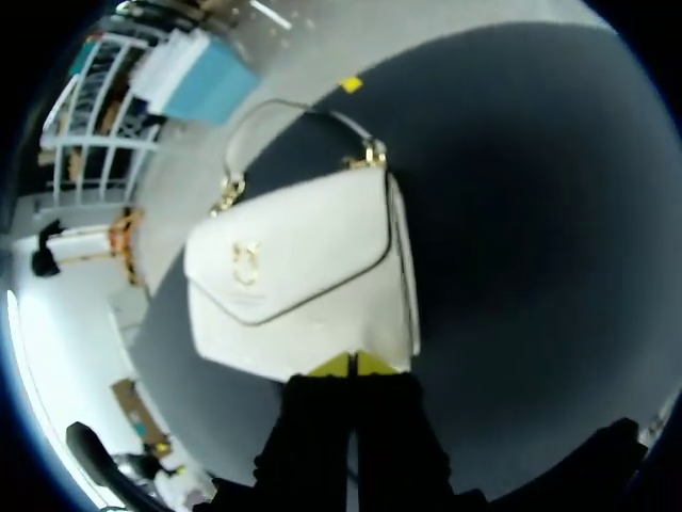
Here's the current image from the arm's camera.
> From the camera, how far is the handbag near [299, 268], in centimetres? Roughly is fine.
12 centimetres.
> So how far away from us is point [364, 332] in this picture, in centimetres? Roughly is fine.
11 centimetres.
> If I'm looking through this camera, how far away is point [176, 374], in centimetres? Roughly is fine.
36 centimetres.
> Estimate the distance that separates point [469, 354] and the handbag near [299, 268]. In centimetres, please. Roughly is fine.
14 centimetres.
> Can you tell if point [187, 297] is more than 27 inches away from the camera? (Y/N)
N.
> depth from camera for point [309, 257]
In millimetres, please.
118 millimetres.
